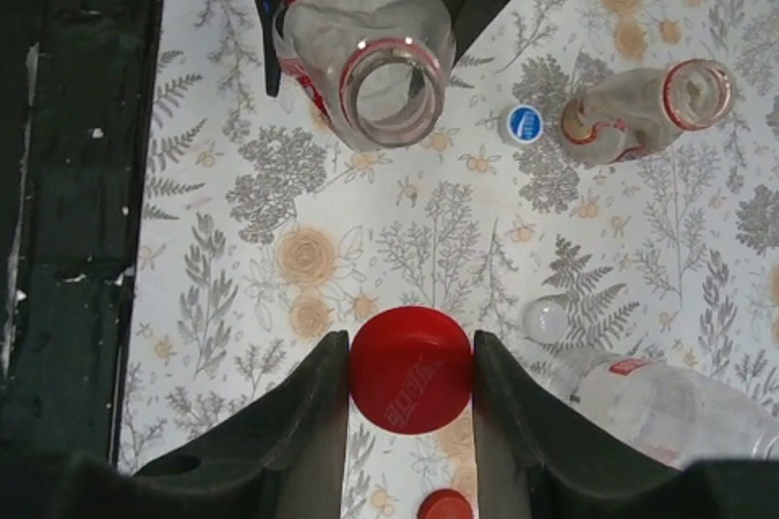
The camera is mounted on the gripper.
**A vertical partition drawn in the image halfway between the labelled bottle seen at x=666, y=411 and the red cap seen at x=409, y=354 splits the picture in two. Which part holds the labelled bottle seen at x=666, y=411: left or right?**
Right.

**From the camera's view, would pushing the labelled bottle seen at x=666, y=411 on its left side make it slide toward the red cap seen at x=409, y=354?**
No.

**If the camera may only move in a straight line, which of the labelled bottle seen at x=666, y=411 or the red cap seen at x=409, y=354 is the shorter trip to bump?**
The red cap.

